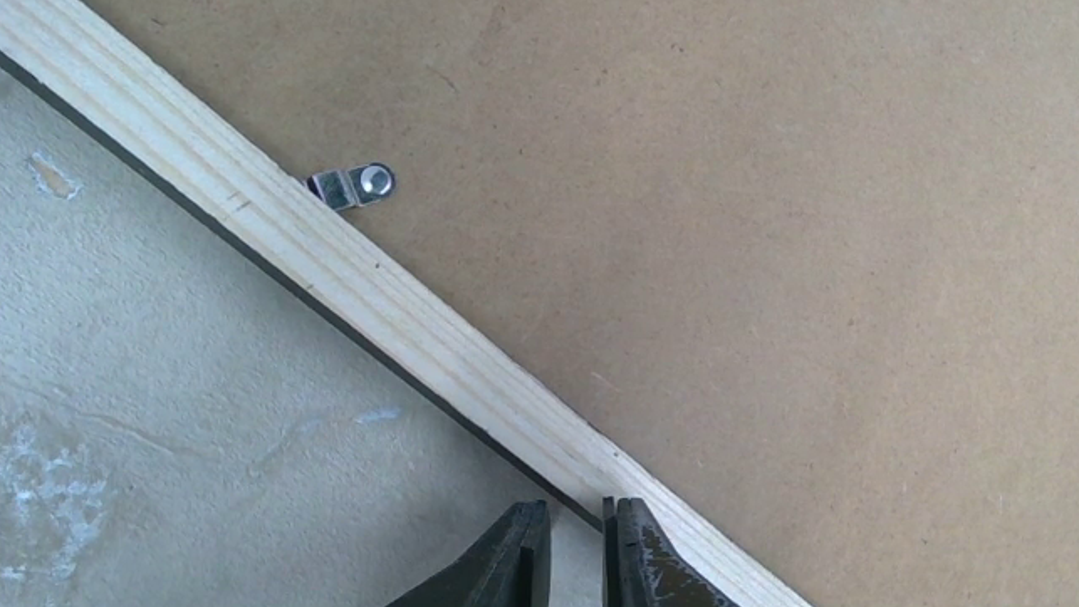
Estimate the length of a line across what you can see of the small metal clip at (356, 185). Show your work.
True size ≈ 1.6 cm
Edge pixels: (316, 194), (395, 178)
Size in the image = √((395 − 316)² + (194 − 178)²) = 81 px
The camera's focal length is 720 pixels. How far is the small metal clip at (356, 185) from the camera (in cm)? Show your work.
Distance from the camera = focal length × true size ÷ size in the image = 720 × 1.6 ÷ 81 = 14.2 cm
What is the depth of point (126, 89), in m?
0.12
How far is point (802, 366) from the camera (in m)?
0.18
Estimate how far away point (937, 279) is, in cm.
19.9
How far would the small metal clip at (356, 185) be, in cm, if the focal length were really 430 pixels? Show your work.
Distance from the camera = focal length × true size ÷ size in the image = 430 × 1.6 ÷ 81 = 8.5 cm
